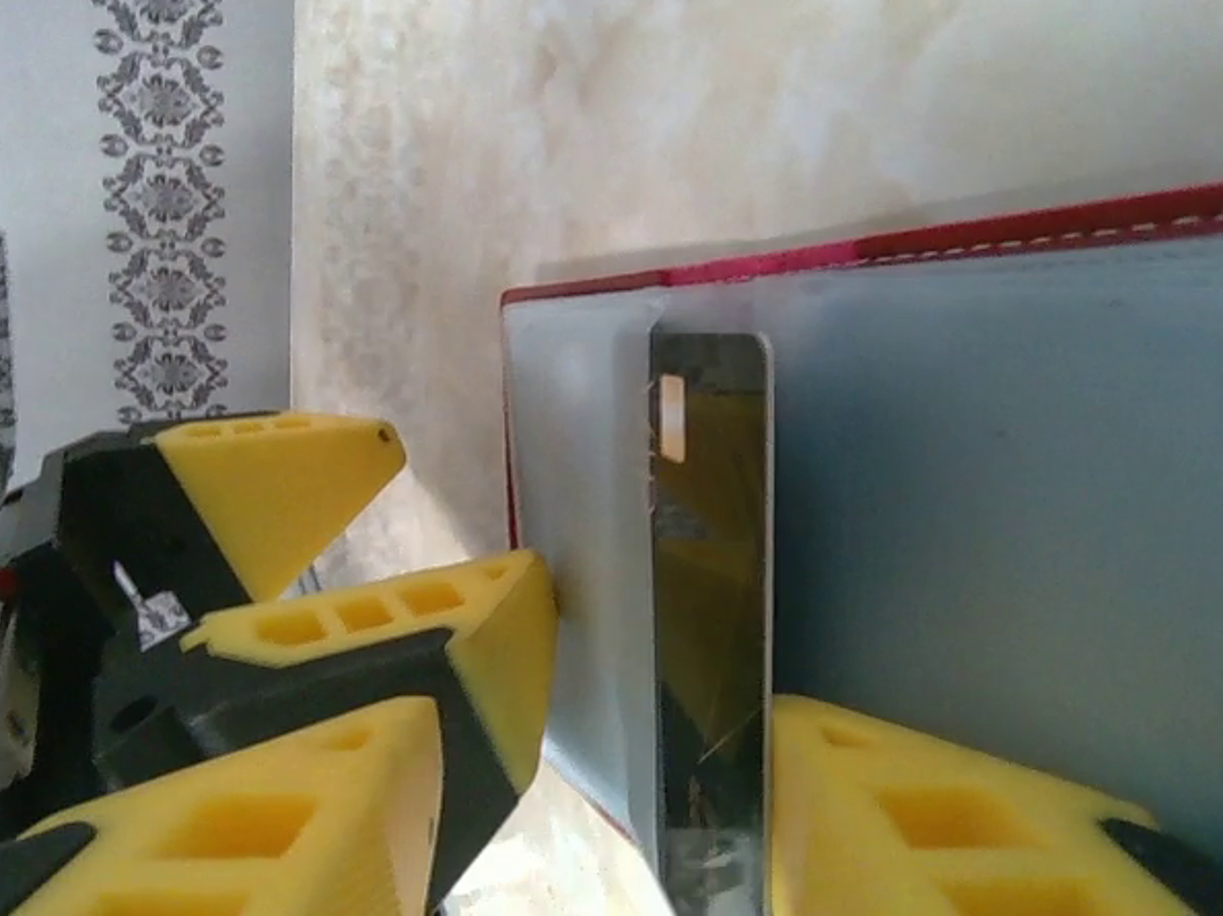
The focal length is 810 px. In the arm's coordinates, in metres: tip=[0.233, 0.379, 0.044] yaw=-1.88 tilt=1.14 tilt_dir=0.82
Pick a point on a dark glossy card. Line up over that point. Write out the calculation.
Dark glossy card: at (711, 546)
Spot straight below the gripper: (718, 709)
Error right in the image: about -0.002 m
Error up in the image: about 0.020 m
Image right, in the arm's axes = (cos(yaw), sin(yaw)) = (cos(-1.88), sin(-1.88)) = (-0.304, -0.953)
Image up, in the arm's axes = (-sin(yaw), cos(yaw)) = (0.953, -0.304)
Move = error right * image right + error up * image up = -0.002 * (-0.304, -0.953) + 0.020 * (0.953, -0.304) = (0.020, -0.004) m
Goal = tip + move = (0.233, 0.379) + (0.020, -0.004) = (0.253, 0.375) m
Length of the move = sqrt(0.020^2 + (-0.004)^2) = 0.02040 m
Lined up before the move (within 0.02 m)? 0.02040 >= 0.02, so no
